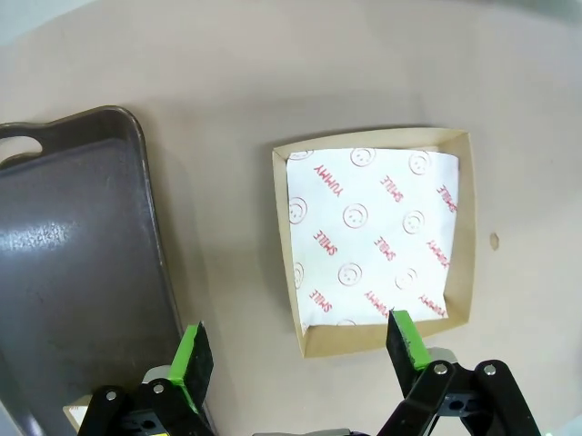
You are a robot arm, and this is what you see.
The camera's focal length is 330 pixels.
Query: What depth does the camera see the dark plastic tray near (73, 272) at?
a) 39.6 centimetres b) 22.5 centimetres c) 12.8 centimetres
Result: b) 22.5 centimetres
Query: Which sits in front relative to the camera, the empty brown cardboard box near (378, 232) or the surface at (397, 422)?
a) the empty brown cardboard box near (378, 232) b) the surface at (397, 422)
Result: b) the surface at (397, 422)
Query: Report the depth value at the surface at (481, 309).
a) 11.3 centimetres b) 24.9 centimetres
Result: b) 24.9 centimetres
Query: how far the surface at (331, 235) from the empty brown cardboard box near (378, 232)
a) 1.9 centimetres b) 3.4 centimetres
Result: b) 3.4 centimetres
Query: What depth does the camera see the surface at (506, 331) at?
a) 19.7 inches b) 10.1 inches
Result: b) 10.1 inches
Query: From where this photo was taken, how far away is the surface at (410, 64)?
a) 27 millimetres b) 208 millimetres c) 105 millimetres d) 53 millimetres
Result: b) 208 millimetres
